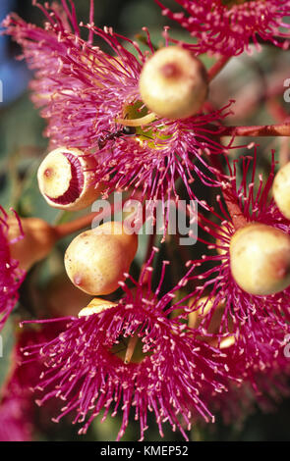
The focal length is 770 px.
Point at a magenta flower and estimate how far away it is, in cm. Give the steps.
Position in the image: (148, 367)
Edge pixels: (25, 353), (225, 365)
Size in pixels = sqrt((225 - 25)^2 + (365 - 353)^2) = 200 px
Physical size: about 3.5 cm
Depth = focal length * physical size / size in pixels = 770 * 3.5 / 200 = 13.5 cm
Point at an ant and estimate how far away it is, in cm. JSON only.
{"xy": [115, 135], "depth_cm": 13.1}
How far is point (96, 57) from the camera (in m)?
0.131
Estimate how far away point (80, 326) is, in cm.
13.2
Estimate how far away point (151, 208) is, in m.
0.129
